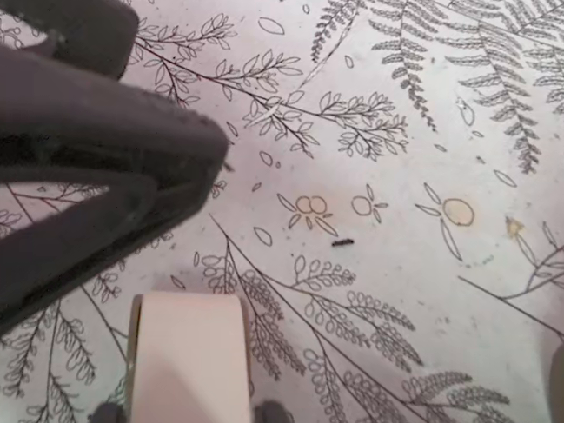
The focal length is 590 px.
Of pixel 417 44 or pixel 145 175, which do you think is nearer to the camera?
pixel 145 175

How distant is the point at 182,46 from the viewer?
0.195 metres

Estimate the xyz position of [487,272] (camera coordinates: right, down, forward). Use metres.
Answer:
(0.054, 0.014, 0.176)

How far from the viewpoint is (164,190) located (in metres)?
0.079

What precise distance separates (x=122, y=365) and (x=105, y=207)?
8.5 centimetres

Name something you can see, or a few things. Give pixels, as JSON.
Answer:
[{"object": "small pale pink stapler", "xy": [183, 337]}]

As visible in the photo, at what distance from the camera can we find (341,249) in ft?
0.569

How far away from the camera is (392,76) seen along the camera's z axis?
20.0 cm

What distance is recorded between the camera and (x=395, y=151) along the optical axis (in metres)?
0.189

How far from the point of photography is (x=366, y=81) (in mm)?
198

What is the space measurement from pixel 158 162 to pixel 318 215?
107 millimetres

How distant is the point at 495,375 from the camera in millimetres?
166

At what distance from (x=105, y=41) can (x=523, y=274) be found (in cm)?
13.2

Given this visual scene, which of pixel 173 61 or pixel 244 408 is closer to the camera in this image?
pixel 244 408

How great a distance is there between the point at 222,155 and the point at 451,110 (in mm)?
132

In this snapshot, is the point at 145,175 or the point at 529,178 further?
the point at 529,178

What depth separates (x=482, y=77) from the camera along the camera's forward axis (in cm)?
20.4

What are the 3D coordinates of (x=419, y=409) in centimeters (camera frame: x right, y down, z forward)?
(3.2, 4.4, 16.0)
